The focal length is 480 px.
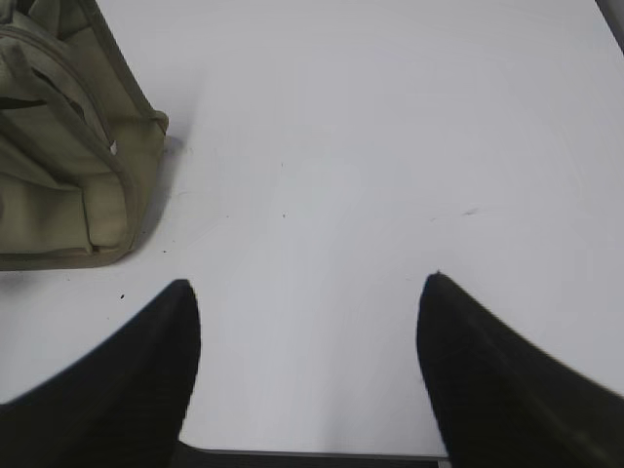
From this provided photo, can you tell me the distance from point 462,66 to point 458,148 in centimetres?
11.7

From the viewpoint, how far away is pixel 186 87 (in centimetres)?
53.4

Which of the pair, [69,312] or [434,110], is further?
[434,110]

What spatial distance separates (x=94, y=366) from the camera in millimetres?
80

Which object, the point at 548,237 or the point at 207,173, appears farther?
the point at 207,173

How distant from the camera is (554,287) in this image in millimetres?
366

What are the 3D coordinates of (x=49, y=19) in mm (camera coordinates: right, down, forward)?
(-141, -105, 257)

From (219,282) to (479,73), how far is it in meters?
0.342

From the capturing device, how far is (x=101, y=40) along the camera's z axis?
0.945ft

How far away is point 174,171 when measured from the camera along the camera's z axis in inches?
18.35

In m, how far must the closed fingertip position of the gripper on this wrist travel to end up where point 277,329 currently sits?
0.255

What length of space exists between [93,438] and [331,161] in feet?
1.321

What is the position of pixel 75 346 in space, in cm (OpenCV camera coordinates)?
(-18.5, 10.1, 37.4)

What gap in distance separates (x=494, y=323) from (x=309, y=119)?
0.415m

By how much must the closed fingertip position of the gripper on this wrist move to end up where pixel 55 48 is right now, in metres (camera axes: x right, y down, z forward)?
(-0.131, -0.111, 0.125)

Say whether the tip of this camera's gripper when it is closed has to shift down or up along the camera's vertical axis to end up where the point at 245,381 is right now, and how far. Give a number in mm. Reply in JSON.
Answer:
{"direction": "down", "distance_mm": 94}

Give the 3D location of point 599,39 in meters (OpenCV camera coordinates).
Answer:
(0.307, -0.191, 0.520)

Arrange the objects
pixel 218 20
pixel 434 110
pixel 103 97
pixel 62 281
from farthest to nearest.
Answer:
1. pixel 218 20
2. pixel 434 110
3. pixel 62 281
4. pixel 103 97

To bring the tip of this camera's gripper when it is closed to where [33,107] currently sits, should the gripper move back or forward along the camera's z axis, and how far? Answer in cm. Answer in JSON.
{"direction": "forward", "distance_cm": 13.6}

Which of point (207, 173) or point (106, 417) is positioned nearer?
point (106, 417)

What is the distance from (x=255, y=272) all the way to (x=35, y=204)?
171 millimetres

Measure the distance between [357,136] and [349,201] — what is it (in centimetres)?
8.0

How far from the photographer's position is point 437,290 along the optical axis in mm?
107

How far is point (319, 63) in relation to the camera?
1.765 ft

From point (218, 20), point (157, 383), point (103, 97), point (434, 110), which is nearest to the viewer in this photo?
point (157, 383)

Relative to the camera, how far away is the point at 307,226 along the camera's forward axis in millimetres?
417

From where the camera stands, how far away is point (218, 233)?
0.421 meters
